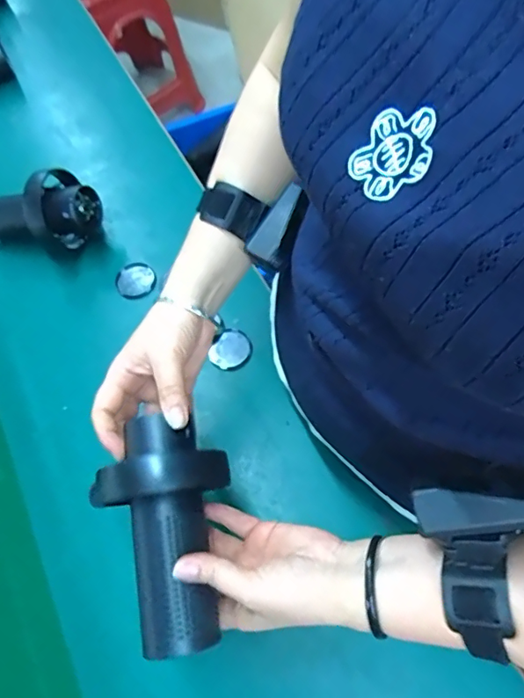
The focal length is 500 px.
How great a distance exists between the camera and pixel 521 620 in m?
0.265

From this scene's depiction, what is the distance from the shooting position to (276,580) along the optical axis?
1.077ft

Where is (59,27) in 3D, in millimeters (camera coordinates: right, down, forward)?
(-385, -611, 950)

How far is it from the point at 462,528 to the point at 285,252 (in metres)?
0.225

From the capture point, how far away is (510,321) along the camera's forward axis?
0.168 meters

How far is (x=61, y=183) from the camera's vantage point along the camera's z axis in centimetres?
62.7

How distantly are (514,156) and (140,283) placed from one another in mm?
526

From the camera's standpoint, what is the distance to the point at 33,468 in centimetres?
53.6

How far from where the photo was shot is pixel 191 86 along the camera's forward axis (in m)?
1.801

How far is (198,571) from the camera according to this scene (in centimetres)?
33.3

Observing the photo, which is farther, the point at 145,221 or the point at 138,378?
the point at 145,221

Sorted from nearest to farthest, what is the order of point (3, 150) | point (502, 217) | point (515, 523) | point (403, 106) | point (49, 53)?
point (502, 217) → point (403, 106) → point (515, 523) → point (3, 150) → point (49, 53)

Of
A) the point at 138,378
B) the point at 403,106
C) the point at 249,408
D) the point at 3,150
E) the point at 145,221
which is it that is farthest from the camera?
the point at 3,150

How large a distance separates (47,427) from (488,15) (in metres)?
0.535

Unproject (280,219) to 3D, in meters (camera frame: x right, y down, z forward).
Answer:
(0.014, -0.101, 0.391)

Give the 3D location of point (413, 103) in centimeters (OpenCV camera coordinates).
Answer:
(5.9, -9.6, 19.5)

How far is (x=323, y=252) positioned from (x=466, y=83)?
0.148 metres

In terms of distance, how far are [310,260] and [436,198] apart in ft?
0.494

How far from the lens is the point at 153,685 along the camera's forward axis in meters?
0.463

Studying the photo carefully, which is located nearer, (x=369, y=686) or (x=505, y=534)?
(x=505, y=534)

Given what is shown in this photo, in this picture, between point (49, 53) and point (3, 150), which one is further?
point (49, 53)

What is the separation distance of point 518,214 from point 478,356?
1.98 inches

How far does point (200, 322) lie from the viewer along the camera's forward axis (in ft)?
1.341
